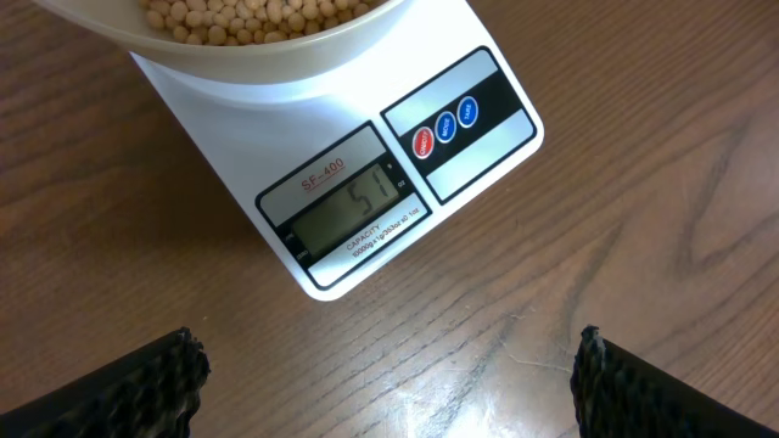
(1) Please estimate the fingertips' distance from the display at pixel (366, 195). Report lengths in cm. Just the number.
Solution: 11.0
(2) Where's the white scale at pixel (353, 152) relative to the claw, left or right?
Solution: left
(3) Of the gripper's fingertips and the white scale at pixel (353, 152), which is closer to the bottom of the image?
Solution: the gripper's fingertips
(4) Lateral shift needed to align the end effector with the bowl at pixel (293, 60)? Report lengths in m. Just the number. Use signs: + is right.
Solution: -0.029
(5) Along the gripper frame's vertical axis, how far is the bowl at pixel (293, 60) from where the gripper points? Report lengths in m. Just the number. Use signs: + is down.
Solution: -0.063
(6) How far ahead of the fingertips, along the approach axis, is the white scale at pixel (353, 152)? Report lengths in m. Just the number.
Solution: 0.116
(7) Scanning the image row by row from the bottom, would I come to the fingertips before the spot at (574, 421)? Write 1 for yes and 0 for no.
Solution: 0
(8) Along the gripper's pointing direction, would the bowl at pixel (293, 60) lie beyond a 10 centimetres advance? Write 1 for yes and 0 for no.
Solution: 0
